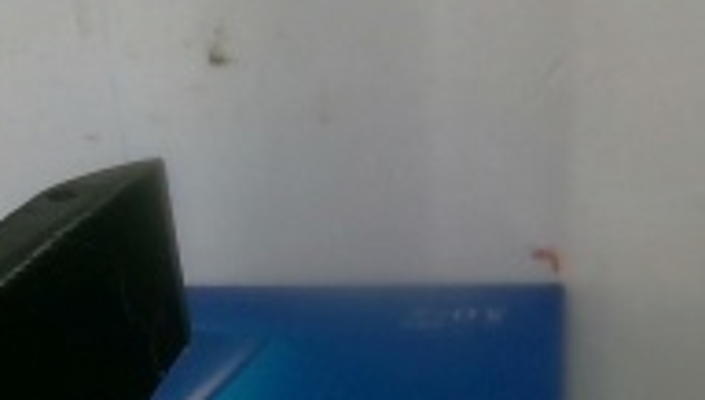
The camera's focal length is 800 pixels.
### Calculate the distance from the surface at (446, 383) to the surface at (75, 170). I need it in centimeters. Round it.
~17 cm.

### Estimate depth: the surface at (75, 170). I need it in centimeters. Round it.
~32 cm.

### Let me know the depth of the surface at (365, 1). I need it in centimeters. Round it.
~27 cm.

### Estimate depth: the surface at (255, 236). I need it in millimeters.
~305 mm.

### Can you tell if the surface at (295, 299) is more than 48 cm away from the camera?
No.

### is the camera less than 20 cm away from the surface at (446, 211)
No.

